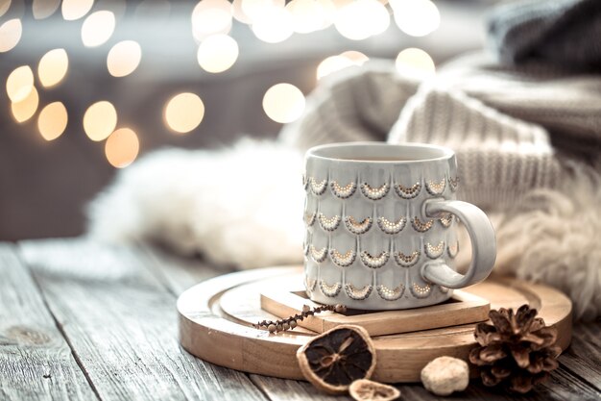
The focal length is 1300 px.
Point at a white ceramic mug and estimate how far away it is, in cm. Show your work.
Position in the image: (387, 227)
Opposite edges: (306, 196), (492, 263)
Span in pixels = √((492 − 306)² + (263 − 196)²) = 198 px
True span ≈ 11.5 cm
Distance from the camera = focal length × true span / span in pixels = 1300 × 11.5 / 198 = 75.5 cm
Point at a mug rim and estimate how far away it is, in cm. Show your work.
Position in the image: (375, 145)
Opposite edges: (306, 151), (454, 153)
Span in pixels = √((454 − 306)² + (153 − 151)²) = 148 px
True span ≈ 8.9 cm
Distance from the camera = focal length × true span / span in pixels = 1300 × 8.9 / 148 = 78.2 cm
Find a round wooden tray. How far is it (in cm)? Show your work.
Position in the image: (276, 354)
Opposite edges: (180, 328), (569, 322)
Span in pixels = √((569 − 180)² + (328 − 322)²) = 389 px
True span ≈ 22.7 cm
Distance from the camera = focal length × true span / span in pixels = 1300 × 22.7 / 389 = 75.9 cm
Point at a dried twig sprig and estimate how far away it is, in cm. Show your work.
Position in the image: (298, 317)
Opposite edges: (254, 327), (345, 306)
Span in pixels = √((345 − 254)² + (327 − 306)²) = 93 px
True span ≈ 5.4 cm
Distance from the camera = focal length × true span / span in pixels = 1300 × 5.4 / 93 = 75.5 cm
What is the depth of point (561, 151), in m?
0.945
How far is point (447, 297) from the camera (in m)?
0.777
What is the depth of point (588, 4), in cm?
99.6
